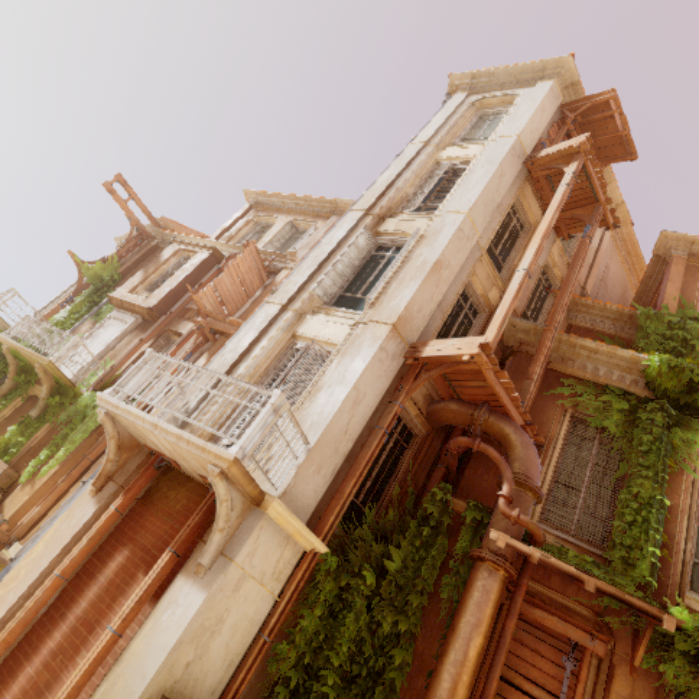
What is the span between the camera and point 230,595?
604 centimetres

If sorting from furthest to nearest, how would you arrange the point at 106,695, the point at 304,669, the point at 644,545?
the point at 644,545
the point at 304,669
the point at 106,695

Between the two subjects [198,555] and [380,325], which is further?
[380,325]

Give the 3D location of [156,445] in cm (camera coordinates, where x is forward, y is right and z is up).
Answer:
(729, -311, -152)

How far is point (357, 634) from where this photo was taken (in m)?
7.01

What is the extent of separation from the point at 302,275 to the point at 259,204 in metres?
12.8

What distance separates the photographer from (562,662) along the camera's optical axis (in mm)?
7308

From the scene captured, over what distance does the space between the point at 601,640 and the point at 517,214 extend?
410 inches

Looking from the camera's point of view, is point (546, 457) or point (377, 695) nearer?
point (377, 695)

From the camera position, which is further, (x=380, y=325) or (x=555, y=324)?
(x=555, y=324)

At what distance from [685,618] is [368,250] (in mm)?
8871

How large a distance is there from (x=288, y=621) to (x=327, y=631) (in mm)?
614

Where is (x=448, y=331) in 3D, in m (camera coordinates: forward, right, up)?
(10.90, 2.26, 0.45)

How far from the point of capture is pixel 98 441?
13.5 metres

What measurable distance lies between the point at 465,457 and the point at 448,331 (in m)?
2.90

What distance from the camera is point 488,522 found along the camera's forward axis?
803 cm

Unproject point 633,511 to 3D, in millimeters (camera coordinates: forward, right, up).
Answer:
(8340, 4807, -2743)

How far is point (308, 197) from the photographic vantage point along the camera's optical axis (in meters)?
20.5

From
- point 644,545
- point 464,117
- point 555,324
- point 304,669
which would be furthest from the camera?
point 464,117

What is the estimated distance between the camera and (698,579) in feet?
26.6

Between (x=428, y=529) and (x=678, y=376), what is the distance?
578cm

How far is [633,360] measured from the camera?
389 inches

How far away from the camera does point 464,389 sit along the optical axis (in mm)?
9169
